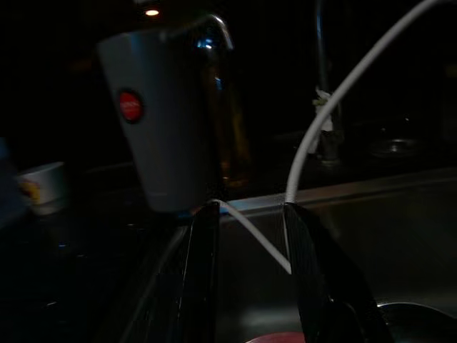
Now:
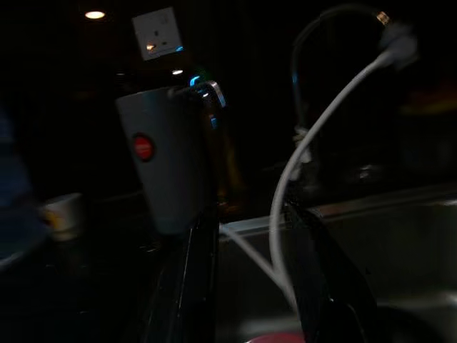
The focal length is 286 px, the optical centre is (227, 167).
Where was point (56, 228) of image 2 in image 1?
[36, 200]
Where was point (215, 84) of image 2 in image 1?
[220, 20]
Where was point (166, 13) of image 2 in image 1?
out of view
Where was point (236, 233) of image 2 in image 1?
[241, 212]
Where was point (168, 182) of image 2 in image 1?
[162, 150]
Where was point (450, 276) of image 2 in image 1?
out of view
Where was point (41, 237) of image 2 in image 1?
[20, 210]
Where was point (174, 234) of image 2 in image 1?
[168, 211]
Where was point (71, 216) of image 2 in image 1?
[54, 188]
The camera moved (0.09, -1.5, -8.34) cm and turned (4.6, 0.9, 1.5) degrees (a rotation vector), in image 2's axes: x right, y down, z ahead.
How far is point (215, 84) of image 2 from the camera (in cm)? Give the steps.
Same point in image 1: (220, 20)
Lens distortion: small
Without the rotation = (220, 20) rotated by (-4.6, -0.9, -1.5) degrees = (212, 48)
Shift in y = 48 − 84 = -36 px
Pixels from centre = 48 − 167 = -119 px
Depth = (focal length × move down − pixels from centre × move ahead) / shift = (286 × (-1.5) − (-119) × (-8.34)) / (-36) = (-429 − 992.46) / (-36) = -1421.46 / (-36) = 39.5 cm
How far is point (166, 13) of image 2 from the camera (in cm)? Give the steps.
Same point in image 1: out of view, so can't triangulate
Depth by eye ≈ 54.6 cm
